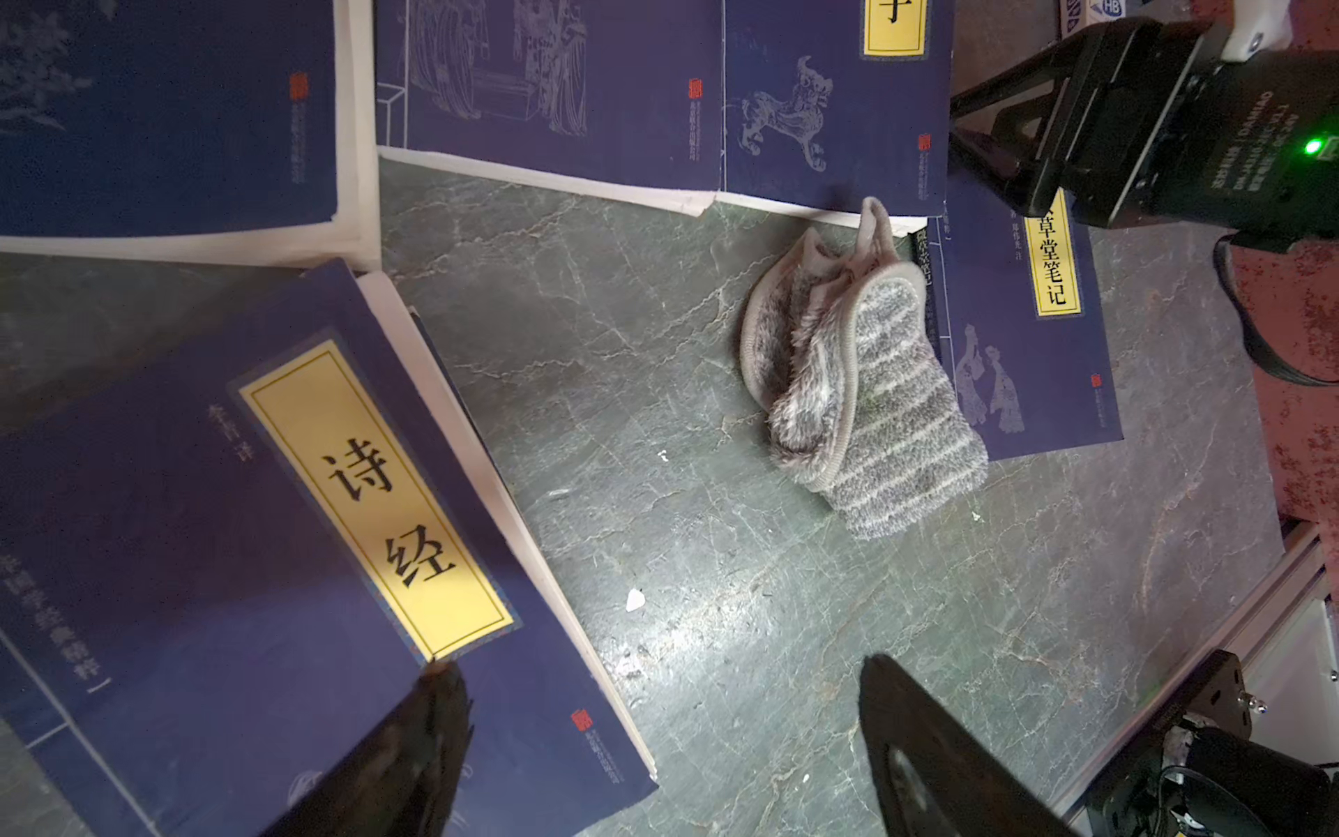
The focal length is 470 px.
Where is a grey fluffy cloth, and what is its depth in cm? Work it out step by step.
Location: (876, 443)
Opposite edges: (801, 238), (906, 527)
Apparent size = sqrt((906 - 801)^2 + (527 - 238)^2) = 307 px
True size: about 13.1 cm
Depth = focal length * true size / apparent size = 470 * 13.1 / 307 = 20.1 cm
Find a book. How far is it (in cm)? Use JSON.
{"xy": [778, 106], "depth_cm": 22.1}
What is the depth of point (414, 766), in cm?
7.5
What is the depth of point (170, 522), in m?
0.125
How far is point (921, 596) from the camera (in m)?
0.264
